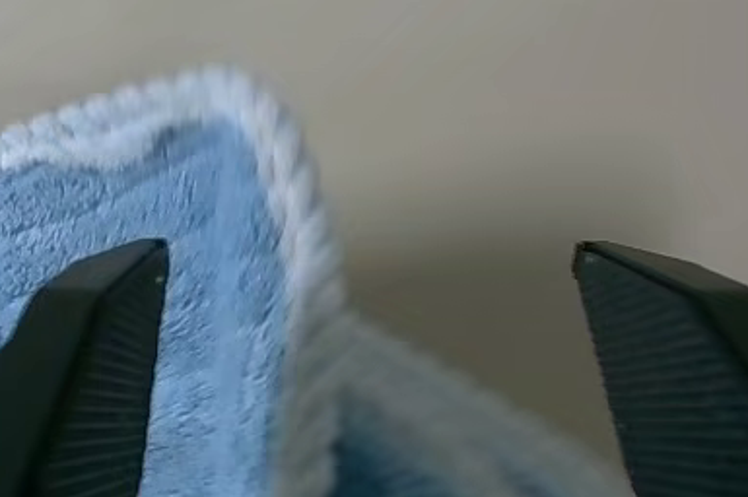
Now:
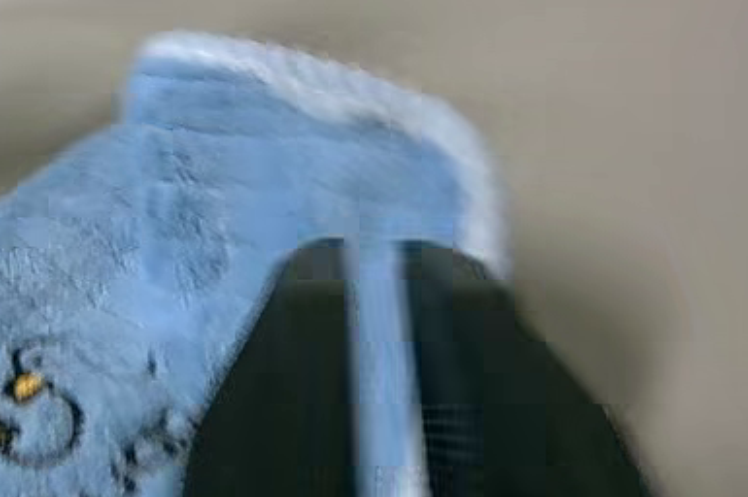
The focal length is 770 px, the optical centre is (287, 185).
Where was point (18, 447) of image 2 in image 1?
out of view
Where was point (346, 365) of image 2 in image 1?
on the gripper
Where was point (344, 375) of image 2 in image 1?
on the gripper
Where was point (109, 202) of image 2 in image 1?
moved
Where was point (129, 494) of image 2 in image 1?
out of view
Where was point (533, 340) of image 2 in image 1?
on the gripper
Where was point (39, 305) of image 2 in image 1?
hidden
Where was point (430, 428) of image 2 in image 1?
on the gripper
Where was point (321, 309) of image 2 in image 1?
on the gripper
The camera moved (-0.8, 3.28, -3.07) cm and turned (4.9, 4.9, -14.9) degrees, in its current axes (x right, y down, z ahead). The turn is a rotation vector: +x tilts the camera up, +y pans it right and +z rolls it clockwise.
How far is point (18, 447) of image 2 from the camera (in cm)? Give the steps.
Match in image 1: out of view, so can't triangulate
Depth by eye ~ 15.4 cm
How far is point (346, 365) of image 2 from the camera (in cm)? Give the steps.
Match in image 1: it moves with the camera, so can't triangulate
Depth by eye ~ 6.8 cm
